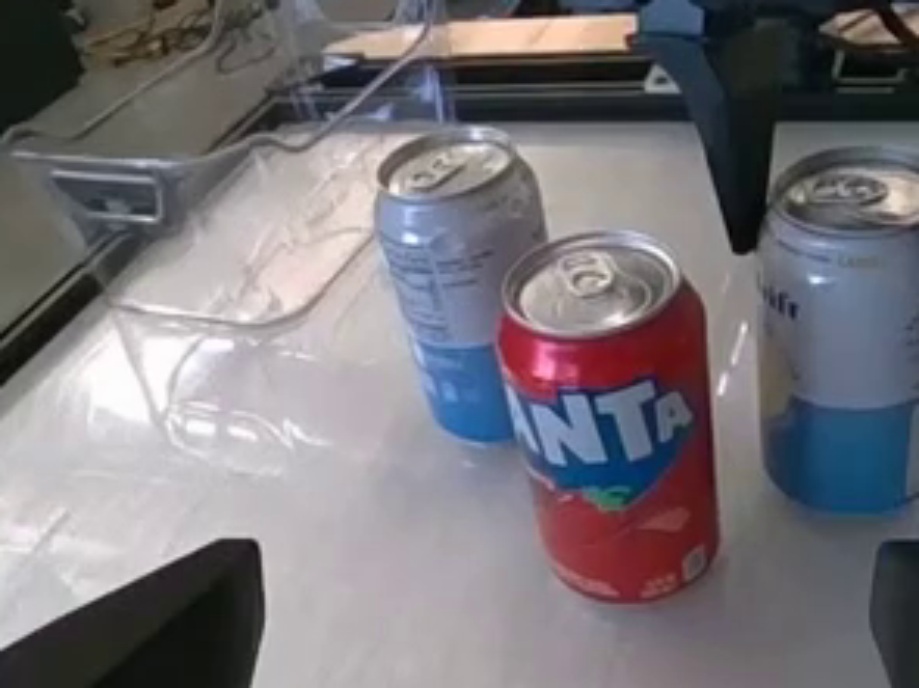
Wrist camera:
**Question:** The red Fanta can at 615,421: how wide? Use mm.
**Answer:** 60 mm.

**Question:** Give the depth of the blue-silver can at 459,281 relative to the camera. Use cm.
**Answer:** 38 cm.

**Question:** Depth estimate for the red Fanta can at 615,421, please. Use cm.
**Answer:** 29 cm.

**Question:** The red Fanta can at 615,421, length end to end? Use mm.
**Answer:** 125 mm.

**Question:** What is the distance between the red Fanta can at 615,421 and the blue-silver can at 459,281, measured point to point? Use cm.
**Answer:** 11 cm.

